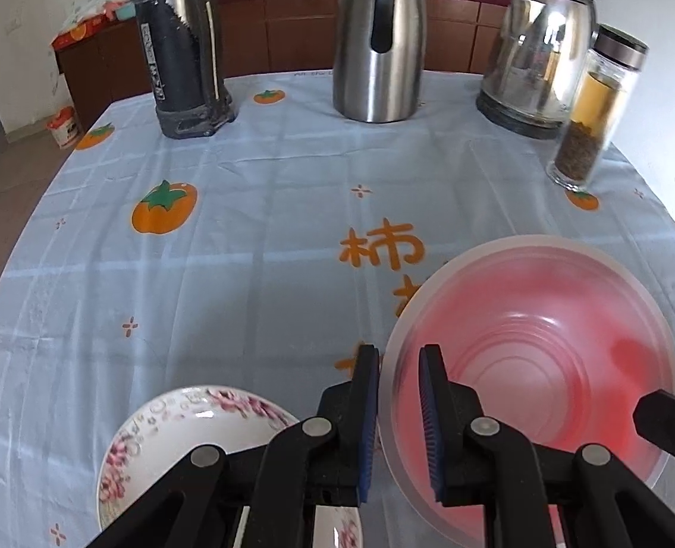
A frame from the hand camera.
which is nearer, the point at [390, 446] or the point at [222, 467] the point at [222, 467]
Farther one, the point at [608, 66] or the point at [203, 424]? the point at [608, 66]
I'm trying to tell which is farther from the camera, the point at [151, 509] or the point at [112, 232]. the point at [112, 232]
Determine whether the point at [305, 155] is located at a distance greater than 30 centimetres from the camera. yes
